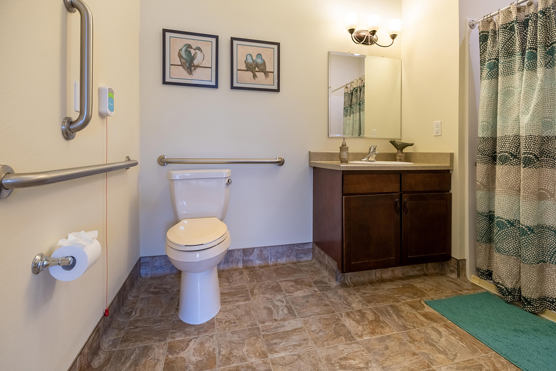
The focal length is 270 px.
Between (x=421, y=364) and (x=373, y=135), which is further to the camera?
(x=373, y=135)

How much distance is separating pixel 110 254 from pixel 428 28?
271 cm

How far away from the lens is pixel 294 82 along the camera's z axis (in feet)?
7.47

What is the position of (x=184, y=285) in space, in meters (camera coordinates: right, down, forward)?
(-0.53, 0.56, 1.53)

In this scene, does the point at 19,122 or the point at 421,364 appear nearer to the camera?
the point at 19,122

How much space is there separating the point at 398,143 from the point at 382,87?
554 millimetres

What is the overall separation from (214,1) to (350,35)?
118 centimetres

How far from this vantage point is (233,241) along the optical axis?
7.34ft

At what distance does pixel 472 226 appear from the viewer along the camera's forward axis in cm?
192

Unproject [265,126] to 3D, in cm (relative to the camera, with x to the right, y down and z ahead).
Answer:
(-11, -48, 224)

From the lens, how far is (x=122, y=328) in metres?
1.41

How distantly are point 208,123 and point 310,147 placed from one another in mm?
868

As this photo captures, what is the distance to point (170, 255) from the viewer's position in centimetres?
141

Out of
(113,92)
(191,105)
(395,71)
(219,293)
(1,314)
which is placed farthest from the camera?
(395,71)

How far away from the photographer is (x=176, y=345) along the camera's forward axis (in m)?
1.29

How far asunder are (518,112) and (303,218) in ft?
5.22

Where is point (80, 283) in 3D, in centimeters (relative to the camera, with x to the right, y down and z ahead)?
(-78, 39, 107)

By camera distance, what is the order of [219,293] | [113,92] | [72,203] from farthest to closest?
[219,293] → [113,92] → [72,203]

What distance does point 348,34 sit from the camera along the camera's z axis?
2393mm

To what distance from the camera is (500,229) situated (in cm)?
167

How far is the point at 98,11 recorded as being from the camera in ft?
4.09

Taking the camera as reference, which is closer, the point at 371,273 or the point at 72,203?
the point at 72,203

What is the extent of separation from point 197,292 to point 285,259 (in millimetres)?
989
